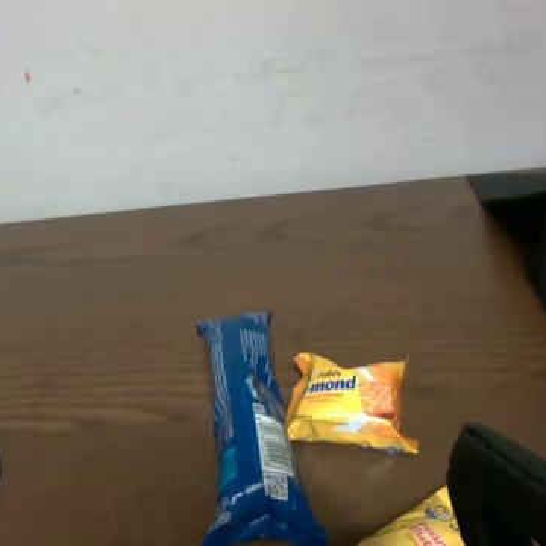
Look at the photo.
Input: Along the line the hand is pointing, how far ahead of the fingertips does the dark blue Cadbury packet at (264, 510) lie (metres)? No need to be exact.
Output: 0.08 metres from the fingertips.
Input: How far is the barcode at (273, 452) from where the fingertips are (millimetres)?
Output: About 157 millimetres straight-line.
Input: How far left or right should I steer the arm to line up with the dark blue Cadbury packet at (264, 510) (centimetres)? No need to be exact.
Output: 2 centimetres right, roughly.
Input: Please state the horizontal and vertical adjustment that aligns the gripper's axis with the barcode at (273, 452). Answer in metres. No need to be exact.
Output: The gripper should go 0.03 metres right and 0.11 metres down.
